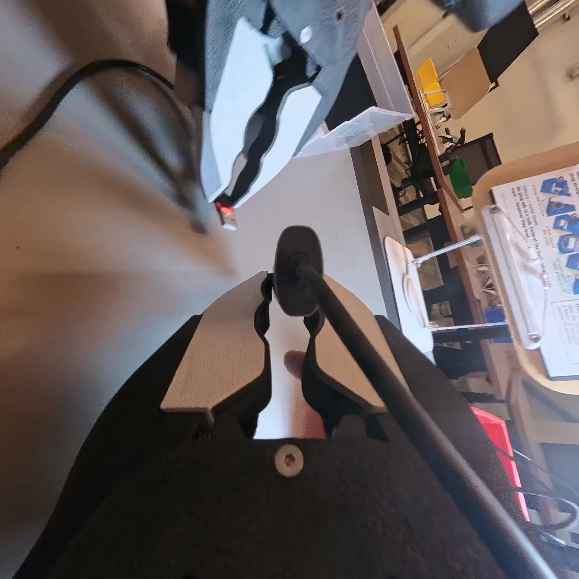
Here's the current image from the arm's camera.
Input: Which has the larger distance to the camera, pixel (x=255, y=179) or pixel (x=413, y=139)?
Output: Pixel (x=413, y=139) is further.
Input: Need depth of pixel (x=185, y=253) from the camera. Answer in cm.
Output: It's about 16.7 centimeters away.
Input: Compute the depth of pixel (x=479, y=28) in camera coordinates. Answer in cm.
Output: Around 9.0 centimeters.
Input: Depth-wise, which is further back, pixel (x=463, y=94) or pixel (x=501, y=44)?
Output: The farther one is pixel (x=463, y=94).
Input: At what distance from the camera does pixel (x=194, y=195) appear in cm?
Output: Roughly 18.4 centimeters from the viewpoint.
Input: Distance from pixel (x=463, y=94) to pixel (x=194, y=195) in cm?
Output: Around 219.7 centimeters, point to point.
